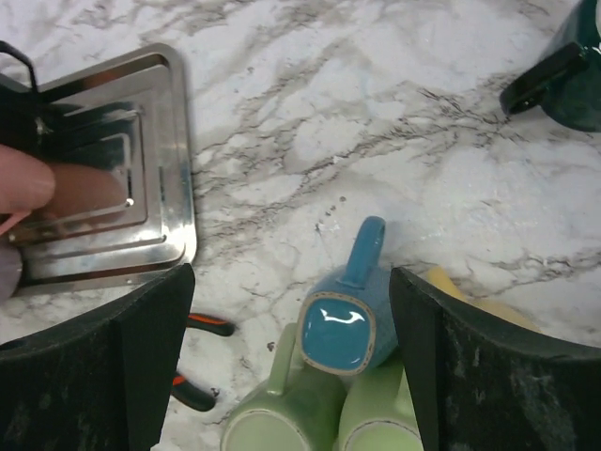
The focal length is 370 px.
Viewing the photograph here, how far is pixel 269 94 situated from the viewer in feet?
1.20

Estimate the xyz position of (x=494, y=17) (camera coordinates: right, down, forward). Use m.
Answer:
(0.160, -0.176, 0.304)

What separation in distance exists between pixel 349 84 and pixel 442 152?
0.350 ft

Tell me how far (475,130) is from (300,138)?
0.15 m

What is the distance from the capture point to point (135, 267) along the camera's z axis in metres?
0.41

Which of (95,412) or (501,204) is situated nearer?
(95,412)

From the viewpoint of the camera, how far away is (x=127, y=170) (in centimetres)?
41.8

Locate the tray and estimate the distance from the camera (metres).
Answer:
[183,160], 0.385 metres

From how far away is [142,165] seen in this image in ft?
1.35

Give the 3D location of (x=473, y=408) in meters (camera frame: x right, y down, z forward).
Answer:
(0.036, 0.038, 0.076)

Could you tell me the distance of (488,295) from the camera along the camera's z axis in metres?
0.29

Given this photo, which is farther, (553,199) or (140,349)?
(553,199)

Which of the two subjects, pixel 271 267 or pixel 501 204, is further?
pixel 271 267

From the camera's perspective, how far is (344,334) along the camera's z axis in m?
0.23

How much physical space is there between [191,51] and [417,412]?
0.41 metres

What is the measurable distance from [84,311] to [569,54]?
1.671ft

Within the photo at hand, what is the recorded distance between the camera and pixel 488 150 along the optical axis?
0.30 metres

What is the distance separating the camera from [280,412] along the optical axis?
25.4 cm
